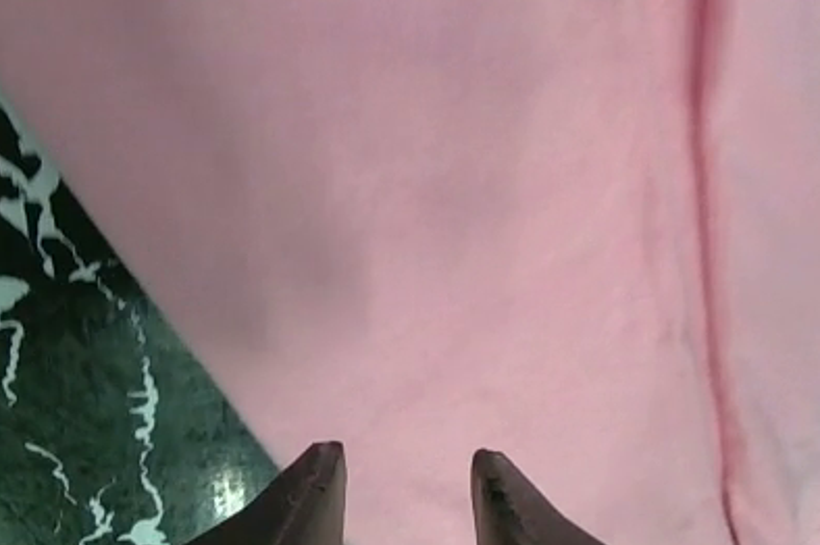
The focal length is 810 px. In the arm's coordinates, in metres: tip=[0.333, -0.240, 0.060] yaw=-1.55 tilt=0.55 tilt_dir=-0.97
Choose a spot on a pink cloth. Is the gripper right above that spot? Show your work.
Pink cloth: at (577, 163)
Spot straight below the gripper: (319, 349)
Gap right in the image ~ 0.064 m
Gap up in the image ~ 0.035 m
Image right, in the arm's axes = (cos(yaw), sin(yaw)) = (cos(-1.55), sin(-1.55)) = (0.021, -1.000)
Image up, in the arm's axes = (-sin(yaw), cos(yaw)) = (1.000, 0.021)
Move = gap right * image right + gap up * image up = 0.064 * (0.021, -1.000) + 0.035 * (1.000, 0.021) = (0.036, -0.063) m
Goal = tip + move = (0.333, -0.240) + (0.036, -0.063) = (0.369, -0.303) m
Length of the move = sqrt(0.036**2 + (-0.063)**2) = 0.073 m
Lined up (within 0.02 m)? 0.073 >= 0.02, so no
